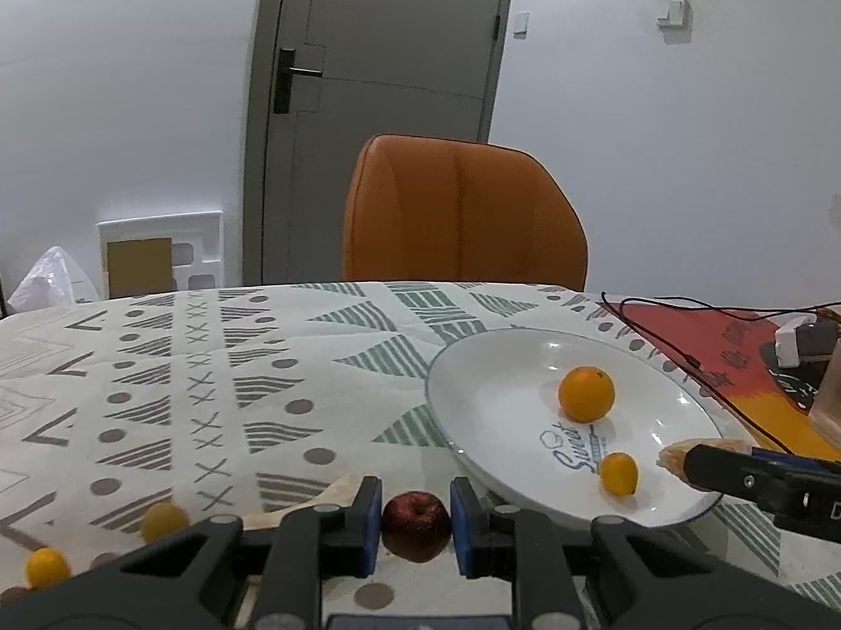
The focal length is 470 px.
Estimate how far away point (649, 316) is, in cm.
57.7
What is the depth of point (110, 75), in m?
1.055
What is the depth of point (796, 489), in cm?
12.3
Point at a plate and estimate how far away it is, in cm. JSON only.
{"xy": [492, 386], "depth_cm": 33.5}
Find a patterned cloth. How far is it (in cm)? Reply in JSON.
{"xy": [239, 401], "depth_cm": 29.6}
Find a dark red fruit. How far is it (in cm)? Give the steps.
Location: (415, 518)
Endpoints: (416, 491), (416, 562)
Size in pixels = 562 - 491 = 71 px
Physical size ≈ 2.0 cm
Distance = focal length × physical size / size in pixels = 470 × 2.0 / 71 = 13.2 cm
